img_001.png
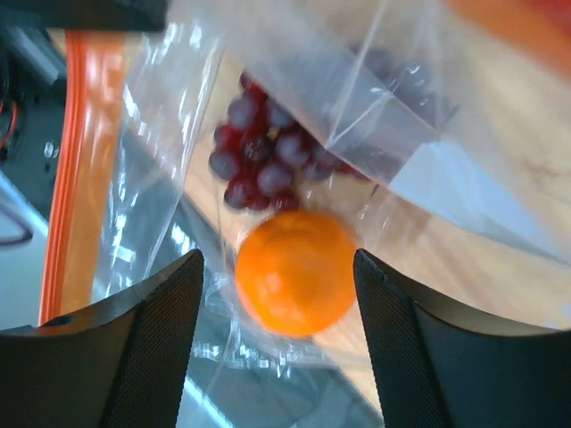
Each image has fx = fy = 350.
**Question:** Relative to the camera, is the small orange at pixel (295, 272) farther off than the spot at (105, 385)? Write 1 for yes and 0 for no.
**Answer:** 1

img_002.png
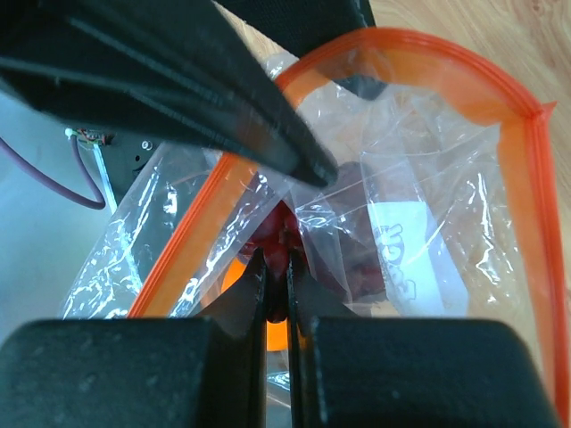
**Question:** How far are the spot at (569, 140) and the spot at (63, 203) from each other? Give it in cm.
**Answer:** 49

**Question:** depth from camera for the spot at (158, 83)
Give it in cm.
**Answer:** 7

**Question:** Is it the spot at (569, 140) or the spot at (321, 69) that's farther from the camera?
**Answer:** spot at (569, 140)

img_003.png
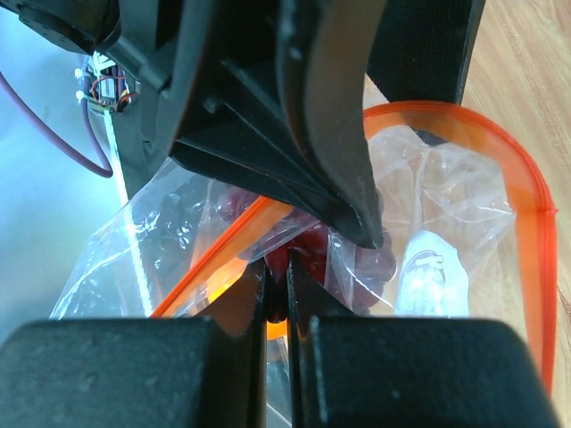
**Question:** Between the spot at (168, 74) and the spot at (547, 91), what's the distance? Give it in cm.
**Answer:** 26

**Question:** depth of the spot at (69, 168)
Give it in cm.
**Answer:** 40

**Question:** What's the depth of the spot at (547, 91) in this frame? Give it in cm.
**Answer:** 23

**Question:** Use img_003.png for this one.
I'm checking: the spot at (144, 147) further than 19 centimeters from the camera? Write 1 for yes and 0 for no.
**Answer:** 1

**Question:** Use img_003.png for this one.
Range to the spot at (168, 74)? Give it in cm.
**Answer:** 6

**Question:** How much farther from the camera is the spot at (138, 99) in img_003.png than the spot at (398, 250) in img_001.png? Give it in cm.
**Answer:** 11

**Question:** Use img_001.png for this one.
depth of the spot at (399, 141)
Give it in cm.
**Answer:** 23

